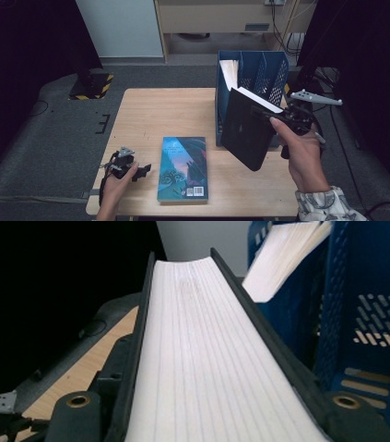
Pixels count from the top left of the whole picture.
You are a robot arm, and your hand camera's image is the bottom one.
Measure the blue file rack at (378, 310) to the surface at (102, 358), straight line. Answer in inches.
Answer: 21.3 inches
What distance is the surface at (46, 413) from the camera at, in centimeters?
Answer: 55.1 centimeters
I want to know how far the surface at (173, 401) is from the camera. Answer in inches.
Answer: 2.7 inches
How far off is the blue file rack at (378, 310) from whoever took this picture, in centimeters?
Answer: 38.2 centimeters
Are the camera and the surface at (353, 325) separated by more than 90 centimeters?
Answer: No
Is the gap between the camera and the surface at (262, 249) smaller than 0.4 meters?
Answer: Yes
